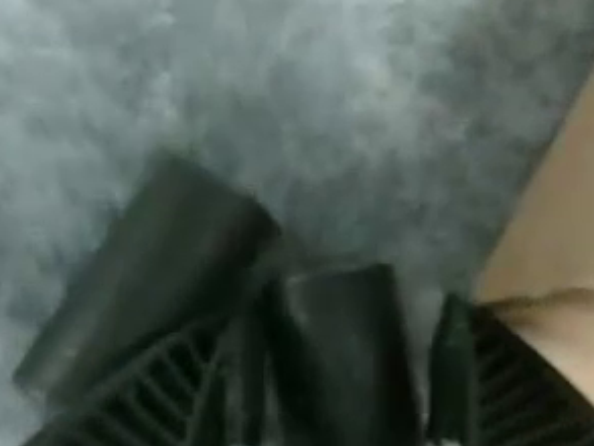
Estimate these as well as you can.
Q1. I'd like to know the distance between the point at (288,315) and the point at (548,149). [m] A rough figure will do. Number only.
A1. 0.05

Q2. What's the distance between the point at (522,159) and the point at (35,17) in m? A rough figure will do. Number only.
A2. 0.07

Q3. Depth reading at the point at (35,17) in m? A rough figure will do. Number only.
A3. 0.13

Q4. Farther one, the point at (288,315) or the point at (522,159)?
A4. point at (522,159)

